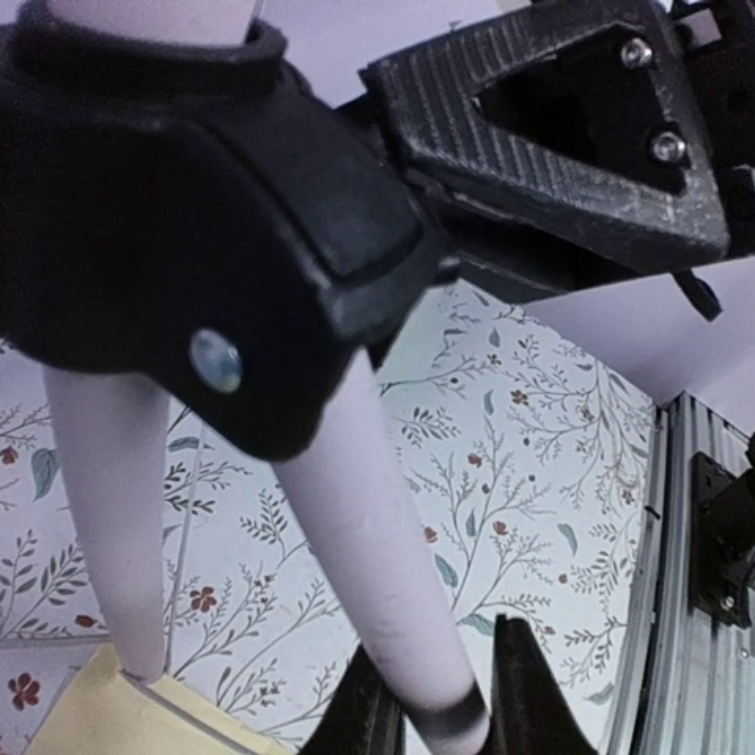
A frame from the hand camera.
**Looking at this wrist-camera photo, should the end effector go up or down to be pointed right at the tripod leg seen at (346,488)? Use a full sentence.**
To aim directly at the tripod leg seen at (346,488), the end effector must shift, in its own camera frame, up.

**In the left-right direction, how far is the tripod leg seen at (346,488) from the fingers (inches)? Use a full sentence.**
To be in line with the tripod leg seen at (346,488), the fingertips should slide 0.4 inches to the left.

